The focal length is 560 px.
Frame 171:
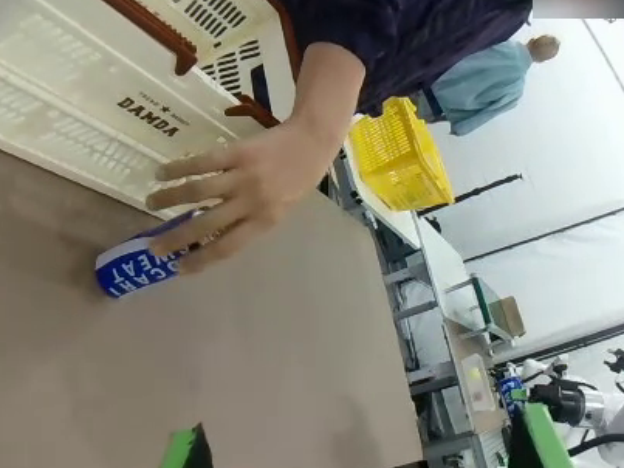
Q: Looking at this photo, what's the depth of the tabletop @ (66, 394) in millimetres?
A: 452mm
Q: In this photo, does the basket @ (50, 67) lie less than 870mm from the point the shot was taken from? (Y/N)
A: Y
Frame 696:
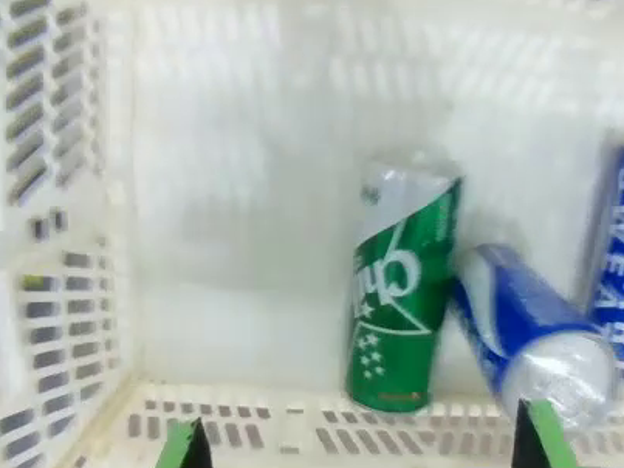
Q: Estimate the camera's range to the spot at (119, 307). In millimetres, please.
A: 318mm
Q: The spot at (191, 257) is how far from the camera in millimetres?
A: 325mm
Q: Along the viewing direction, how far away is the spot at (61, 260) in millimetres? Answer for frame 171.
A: 504mm
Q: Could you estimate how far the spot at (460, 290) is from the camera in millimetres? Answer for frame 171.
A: 3218mm
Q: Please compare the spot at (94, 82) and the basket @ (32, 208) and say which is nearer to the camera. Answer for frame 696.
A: the basket @ (32, 208)
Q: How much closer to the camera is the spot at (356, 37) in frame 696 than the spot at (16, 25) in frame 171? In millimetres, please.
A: 61mm
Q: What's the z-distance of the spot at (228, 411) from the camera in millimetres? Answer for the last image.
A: 317mm
